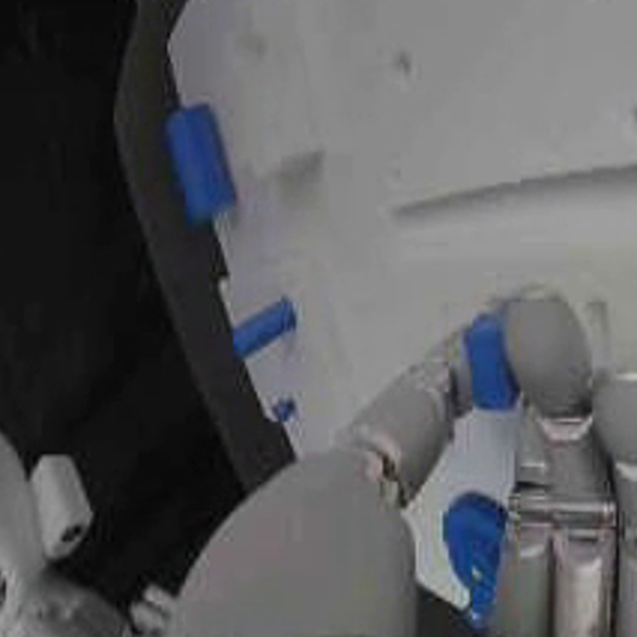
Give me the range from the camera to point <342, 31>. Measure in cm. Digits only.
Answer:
15.9
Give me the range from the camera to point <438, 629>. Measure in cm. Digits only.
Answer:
29.3
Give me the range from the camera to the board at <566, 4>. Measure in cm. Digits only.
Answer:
8.6
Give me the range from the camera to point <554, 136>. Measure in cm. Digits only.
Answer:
9.8
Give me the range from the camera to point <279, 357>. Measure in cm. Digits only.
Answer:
28.0
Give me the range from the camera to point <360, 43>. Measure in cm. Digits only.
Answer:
15.2
